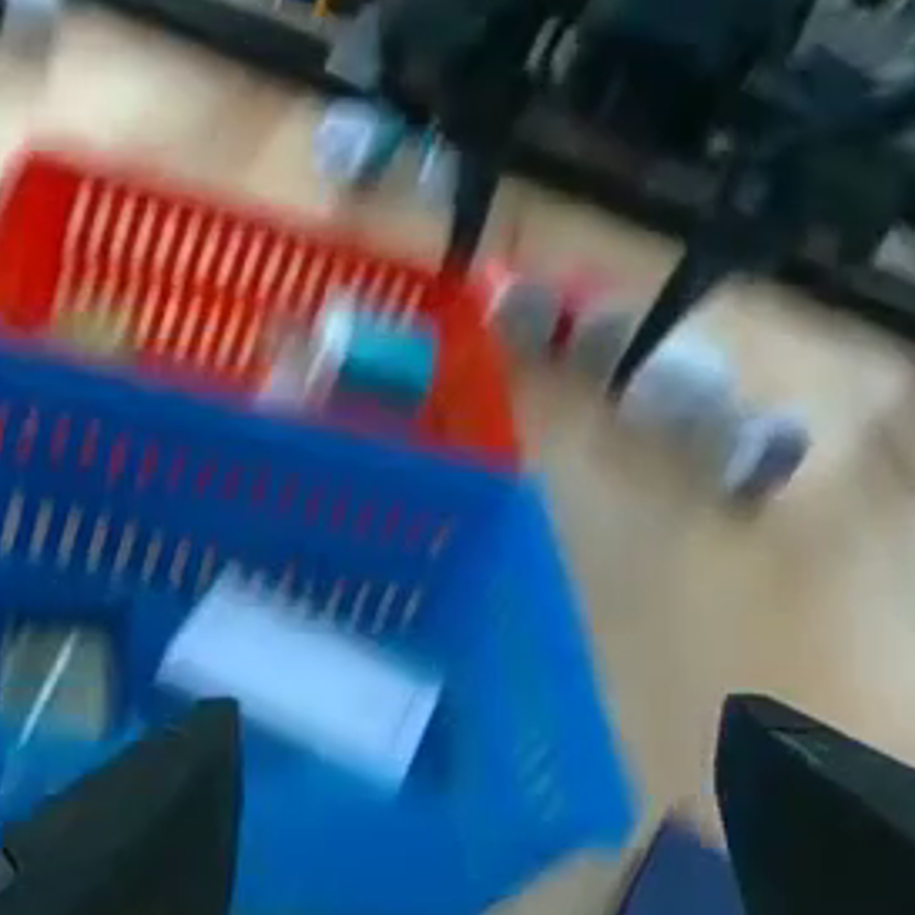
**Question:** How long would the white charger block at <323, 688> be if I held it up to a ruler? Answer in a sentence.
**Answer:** A ruler laid along the white charger block at <323, 688> would read about 2.4 inches.

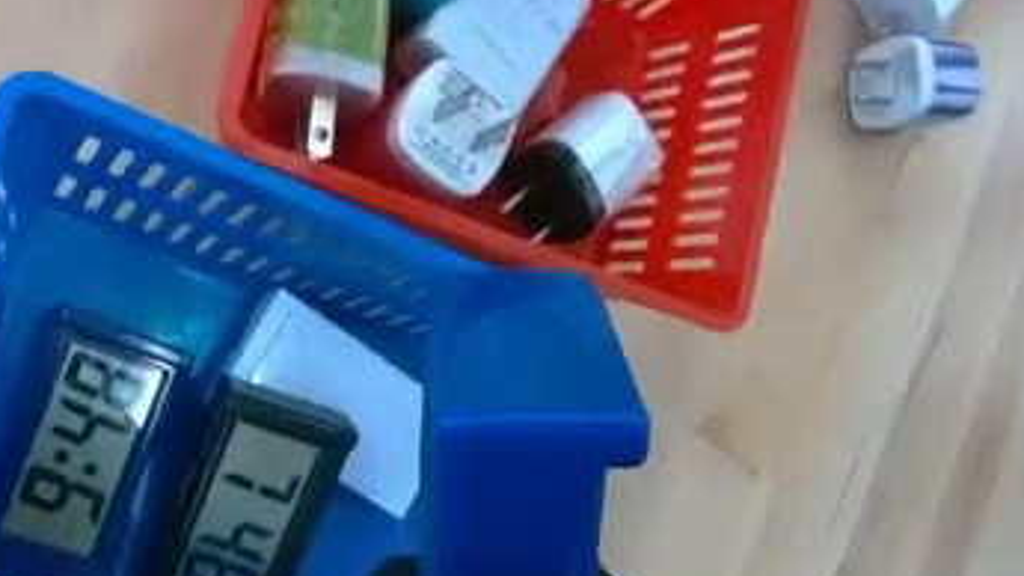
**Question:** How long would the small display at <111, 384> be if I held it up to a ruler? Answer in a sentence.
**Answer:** A ruler laid along the small display at <111, 384> would read about 2.0 inches.

